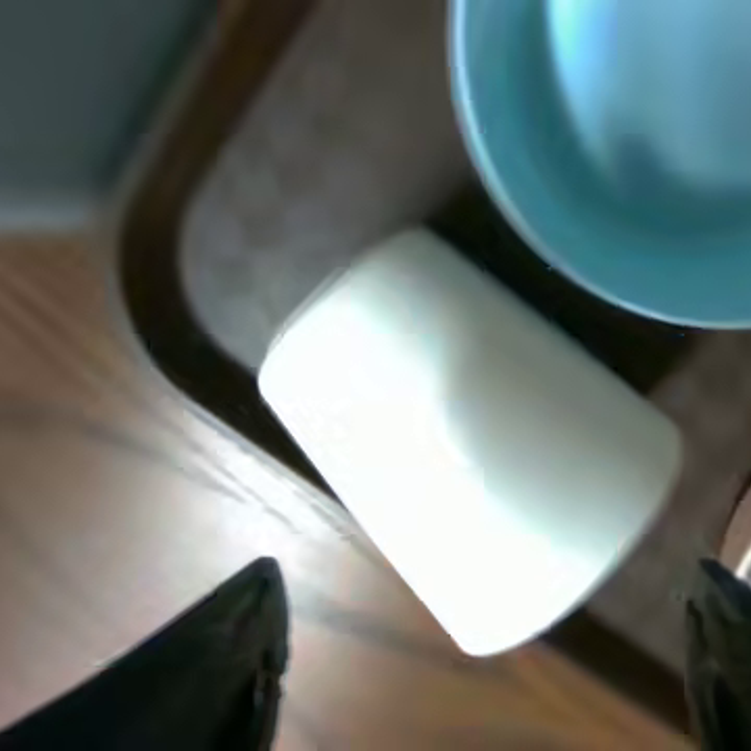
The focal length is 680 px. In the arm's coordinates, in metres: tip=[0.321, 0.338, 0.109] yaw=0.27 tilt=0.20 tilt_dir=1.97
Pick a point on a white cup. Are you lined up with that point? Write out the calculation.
White cup: pixel (514, 520)
Going straight down, the gripper lands at: (483, 507)
Offset right in the image ≈ 0.006 m
Offset up in the image ≈ -0.003 m
Image right, in the arm's axes = (cos(yaw), sin(yaw)) = (cos(0.27), sin(0.27)) = (0.964, 0.267)
Image up, in the arm's axes = (-sin(yaw), cos(yaw)) = (-0.267, 0.964)
Move = offset right · image right + offset up · image up = 0.006 · (0.964, 0.267) + (-0.003) · (-0.267, 0.964) = (0.007, -0.001) m
Target = tip + move = (0.321, 0.338) + (0.007, -0.001) = (0.328, 0.337) m
Length of the move = √(0.007² + (-0.001)²) = 0.007 m
Lined up (within 0.02 m)? 0.007 < 0.02, so yes
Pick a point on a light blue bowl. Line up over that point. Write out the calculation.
Light blue bowl: pixel (718, 263)
Going straight down, the gripper lands at: (483, 507)
Offset right in the image ≈ 0.060 m
Offset up in the image ≈ 0.043 m
Image right, in the arm's axes = (cos(yaw), sin(yaw)) = (cos(0.27), sin(0.27)) = (0.964, 0.267)
Image up, in the arm's axes = (-sin(yaw), cos(yaw)) = (-0.267, 0.964)
Move = offset right · image right + offset up · image up = 0.060 · (0.964, 0.267) + 0.043 · (-0.267, 0.964) = (0.046, 0.057) m
Target = tip + move = (0.321, 0.338) + (0.046, 0.057) = (0.367, 0.395) m
Length of the move = √(0.046² + 0.057²) = 0.073 m
Lined up already (within 0.02 m)? 0.073 ≥ 0.02, so no
